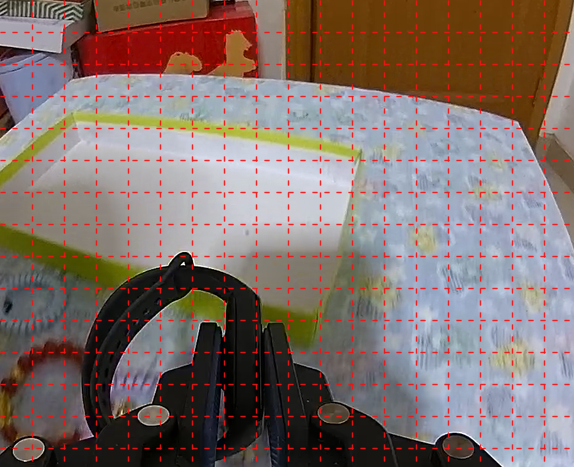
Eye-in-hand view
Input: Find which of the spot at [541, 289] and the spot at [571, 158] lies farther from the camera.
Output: The spot at [571, 158].
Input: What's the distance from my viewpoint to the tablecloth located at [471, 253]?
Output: 10.5 inches.
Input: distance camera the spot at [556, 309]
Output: 9.1 inches.
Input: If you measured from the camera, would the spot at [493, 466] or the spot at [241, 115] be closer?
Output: The spot at [493, 466].
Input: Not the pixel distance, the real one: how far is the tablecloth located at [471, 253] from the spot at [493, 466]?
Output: 9.1 inches.
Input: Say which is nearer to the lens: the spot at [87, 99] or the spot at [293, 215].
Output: The spot at [293, 215].
